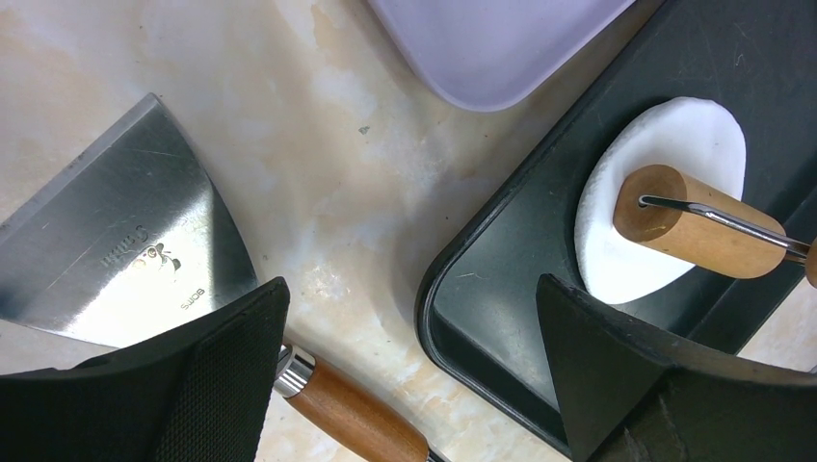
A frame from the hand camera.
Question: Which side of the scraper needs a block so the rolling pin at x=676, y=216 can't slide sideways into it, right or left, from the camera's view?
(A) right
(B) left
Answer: A

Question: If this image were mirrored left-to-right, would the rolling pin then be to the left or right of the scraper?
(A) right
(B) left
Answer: B

